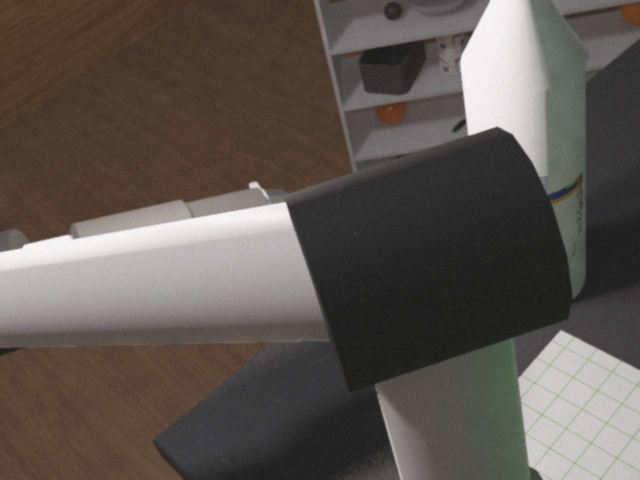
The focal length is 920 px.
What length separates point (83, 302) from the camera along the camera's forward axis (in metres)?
0.446

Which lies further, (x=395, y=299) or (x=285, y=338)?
(x=285, y=338)

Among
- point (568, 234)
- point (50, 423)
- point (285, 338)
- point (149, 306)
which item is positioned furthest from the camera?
point (50, 423)

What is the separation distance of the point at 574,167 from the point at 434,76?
146.4cm

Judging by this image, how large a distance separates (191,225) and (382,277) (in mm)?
134

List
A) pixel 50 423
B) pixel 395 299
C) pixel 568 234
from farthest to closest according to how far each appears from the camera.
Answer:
1. pixel 50 423
2. pixel 568 234
3. pixel 395 299

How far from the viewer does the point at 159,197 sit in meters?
2.518

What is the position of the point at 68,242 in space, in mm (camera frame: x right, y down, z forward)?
(-135, 1, 495)

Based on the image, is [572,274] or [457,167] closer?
[457,167]

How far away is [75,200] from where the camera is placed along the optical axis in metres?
2.583

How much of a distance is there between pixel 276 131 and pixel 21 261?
2.143 meters

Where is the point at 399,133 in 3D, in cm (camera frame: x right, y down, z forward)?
(19.4, -26.0, 224.5)

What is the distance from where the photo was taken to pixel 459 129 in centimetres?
220.4

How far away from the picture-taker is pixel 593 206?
0.869m

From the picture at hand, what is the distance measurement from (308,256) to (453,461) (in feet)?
0.397

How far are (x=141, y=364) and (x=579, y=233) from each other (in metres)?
1.513

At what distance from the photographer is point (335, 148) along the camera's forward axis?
2.516 meters

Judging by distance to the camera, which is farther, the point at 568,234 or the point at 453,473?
the point at 568,234

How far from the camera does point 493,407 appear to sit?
354mm

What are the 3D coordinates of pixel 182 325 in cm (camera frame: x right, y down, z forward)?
(-6.0, 3.7, 40.2)

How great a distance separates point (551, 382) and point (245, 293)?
0.444 metres

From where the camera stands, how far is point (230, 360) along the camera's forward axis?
80.96 inches

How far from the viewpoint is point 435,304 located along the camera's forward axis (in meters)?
0.301
